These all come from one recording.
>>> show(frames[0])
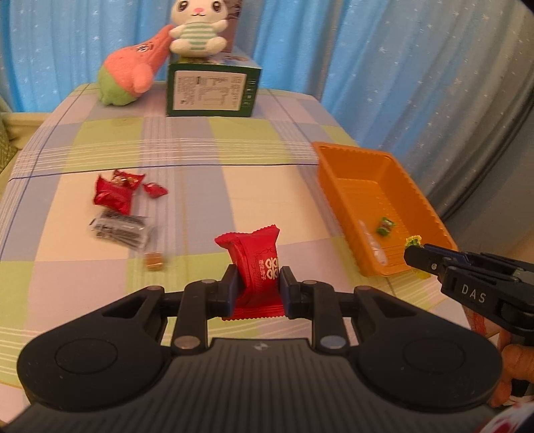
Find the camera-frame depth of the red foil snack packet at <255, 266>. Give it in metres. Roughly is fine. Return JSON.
{"result_m": 0.15}
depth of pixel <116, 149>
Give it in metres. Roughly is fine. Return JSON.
{"result_m": 0.40}
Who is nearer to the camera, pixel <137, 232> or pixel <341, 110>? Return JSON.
{"result": "pixel <137, 232>"}
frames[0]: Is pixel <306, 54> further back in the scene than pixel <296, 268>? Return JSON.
{"result": true}
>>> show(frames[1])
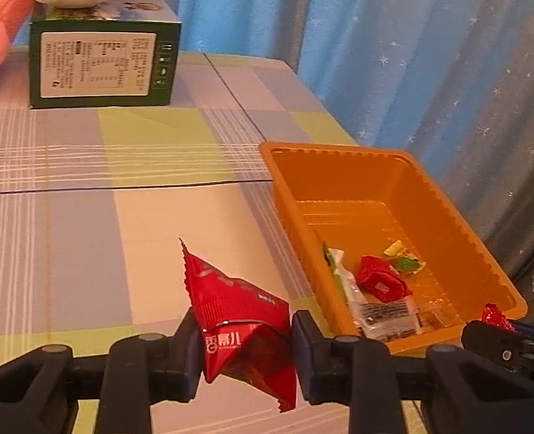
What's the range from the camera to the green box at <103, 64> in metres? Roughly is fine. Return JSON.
{"result_m": 0.55}
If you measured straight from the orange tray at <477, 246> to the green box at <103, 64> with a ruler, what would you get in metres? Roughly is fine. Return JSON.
{"result_m": 0.52}
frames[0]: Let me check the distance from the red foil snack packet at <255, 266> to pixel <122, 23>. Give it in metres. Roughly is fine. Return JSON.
{"result_m": 0.94}
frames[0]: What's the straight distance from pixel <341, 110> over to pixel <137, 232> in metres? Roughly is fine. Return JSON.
{"result_m": 0.92}
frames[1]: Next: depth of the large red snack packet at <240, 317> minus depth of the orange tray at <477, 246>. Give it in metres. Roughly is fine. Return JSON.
{"result_m": -0.31}
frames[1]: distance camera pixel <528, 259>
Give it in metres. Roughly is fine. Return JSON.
{"result_m": 1.34}
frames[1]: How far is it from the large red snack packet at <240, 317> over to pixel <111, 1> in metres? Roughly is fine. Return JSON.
{"result_m": 0.59}
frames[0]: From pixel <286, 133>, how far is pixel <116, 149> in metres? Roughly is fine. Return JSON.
{"result_m": 0.38}
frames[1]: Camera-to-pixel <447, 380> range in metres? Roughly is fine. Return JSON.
{"result_m": 0.08}
